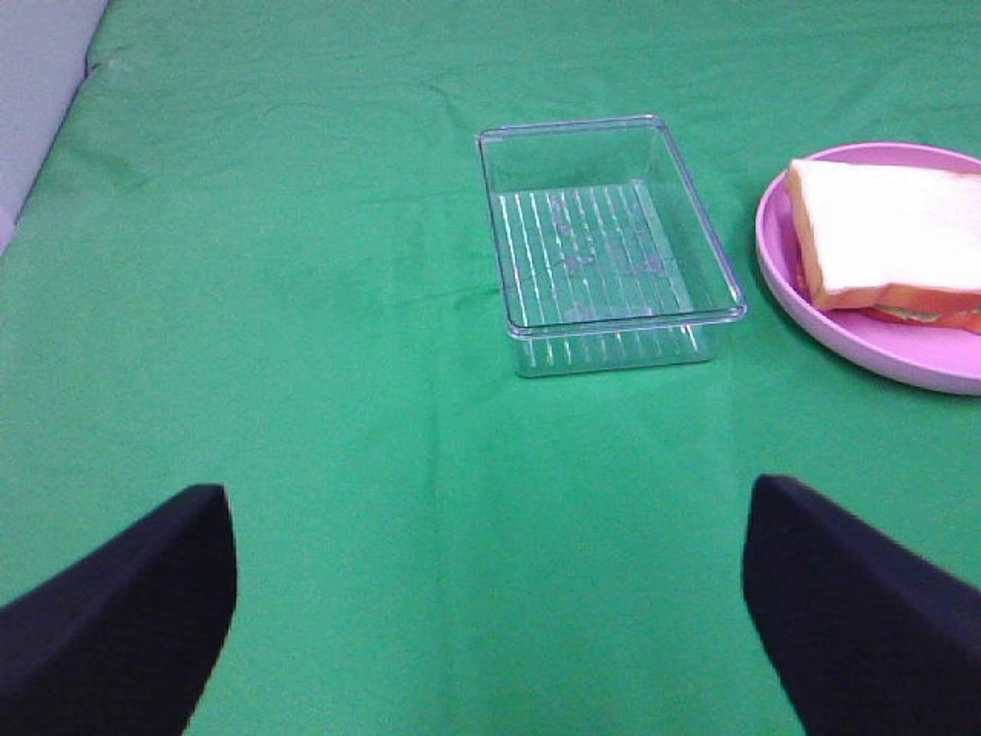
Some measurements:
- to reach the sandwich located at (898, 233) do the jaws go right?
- yes
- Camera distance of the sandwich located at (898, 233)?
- 457 millimeters
